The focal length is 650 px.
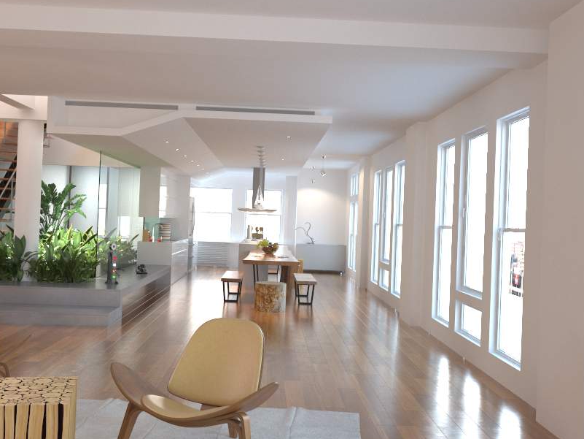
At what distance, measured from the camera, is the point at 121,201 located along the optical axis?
11060mm

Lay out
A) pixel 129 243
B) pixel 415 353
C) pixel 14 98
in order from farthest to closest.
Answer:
pixel 129 243
pixel 14 98
pixel 415 353

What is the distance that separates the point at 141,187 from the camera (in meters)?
12.5

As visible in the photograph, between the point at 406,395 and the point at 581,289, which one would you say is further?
the point at 406,395

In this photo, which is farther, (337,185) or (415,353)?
(337,185)

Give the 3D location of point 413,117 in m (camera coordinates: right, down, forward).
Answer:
(1.56, -1.30, 8.29)

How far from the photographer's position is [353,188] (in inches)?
642

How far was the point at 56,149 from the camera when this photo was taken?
1303cm

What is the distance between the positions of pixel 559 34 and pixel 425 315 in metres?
4.62

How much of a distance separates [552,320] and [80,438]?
3101 mm

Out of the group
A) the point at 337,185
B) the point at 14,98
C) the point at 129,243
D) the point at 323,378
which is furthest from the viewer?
the point at 337,185

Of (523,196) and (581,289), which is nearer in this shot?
(581,289)

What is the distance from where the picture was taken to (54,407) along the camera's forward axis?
9.05ft

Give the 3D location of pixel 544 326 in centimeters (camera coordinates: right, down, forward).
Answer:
(174, 74, 449)

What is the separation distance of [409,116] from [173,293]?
5271 millimetres

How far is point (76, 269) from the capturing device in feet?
30.1

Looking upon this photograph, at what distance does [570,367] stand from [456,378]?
1.74 meters

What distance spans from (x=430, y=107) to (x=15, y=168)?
6.50 meters

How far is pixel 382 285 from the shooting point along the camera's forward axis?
11.7m

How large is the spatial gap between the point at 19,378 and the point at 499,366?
159 inches

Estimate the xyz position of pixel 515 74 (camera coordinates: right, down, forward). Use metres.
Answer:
(1.91, -1.23, 5.51)

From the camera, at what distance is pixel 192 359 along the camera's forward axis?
12.4ft

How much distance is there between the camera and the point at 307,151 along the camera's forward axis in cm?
1112
